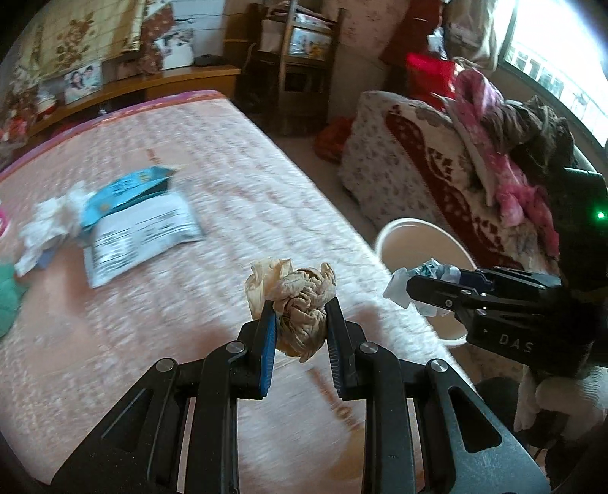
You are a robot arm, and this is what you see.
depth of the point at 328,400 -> about 14.4 centimetres
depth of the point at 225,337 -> about 16.0 centimetres
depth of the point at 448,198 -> about 56.0 centimetres
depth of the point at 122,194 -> about 17.8 centimetres
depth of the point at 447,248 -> about 44.3 centimetres
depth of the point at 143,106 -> about 41.9 centimetres
